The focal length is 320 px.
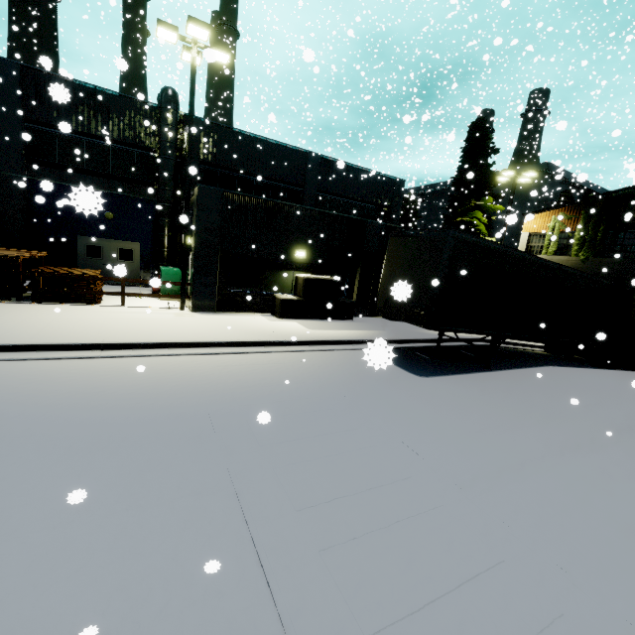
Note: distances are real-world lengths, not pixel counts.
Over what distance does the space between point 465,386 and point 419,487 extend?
5.28 metres

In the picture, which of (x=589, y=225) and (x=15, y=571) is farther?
(x=589, y=225)

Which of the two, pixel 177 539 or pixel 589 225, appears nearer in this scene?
pixel 177 539

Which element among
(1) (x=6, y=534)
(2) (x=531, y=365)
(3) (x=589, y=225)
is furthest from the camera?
(3) (x=589, y=225)

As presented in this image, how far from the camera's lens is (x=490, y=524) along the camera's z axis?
3977mm

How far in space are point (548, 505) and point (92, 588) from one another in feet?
17.9

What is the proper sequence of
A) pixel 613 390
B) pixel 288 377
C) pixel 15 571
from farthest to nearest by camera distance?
pixel 613 390 > pixel 288 377 > pixel 15 571

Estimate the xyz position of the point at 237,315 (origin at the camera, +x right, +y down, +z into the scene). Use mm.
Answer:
(-3420, -106, 13594)

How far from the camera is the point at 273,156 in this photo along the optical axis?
69.4 feet

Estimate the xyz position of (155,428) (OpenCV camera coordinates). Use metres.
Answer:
(-2.62, 1.79, 5.14)

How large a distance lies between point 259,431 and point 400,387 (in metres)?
4.25

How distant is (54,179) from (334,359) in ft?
57.9

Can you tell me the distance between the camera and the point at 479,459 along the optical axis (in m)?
5.38

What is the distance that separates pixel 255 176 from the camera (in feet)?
68.5

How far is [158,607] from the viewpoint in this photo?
8.64ft

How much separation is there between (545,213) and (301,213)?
1668cm

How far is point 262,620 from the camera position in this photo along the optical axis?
2645 millimetres

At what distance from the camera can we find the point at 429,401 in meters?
7.61

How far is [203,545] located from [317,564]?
1.17 m

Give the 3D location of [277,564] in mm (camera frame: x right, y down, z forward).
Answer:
(-395, 2424, 3121)

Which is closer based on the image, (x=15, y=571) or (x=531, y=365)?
(x=15, y=571)

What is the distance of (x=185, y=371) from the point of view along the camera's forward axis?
7570 mm

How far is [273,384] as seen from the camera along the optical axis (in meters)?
7.46
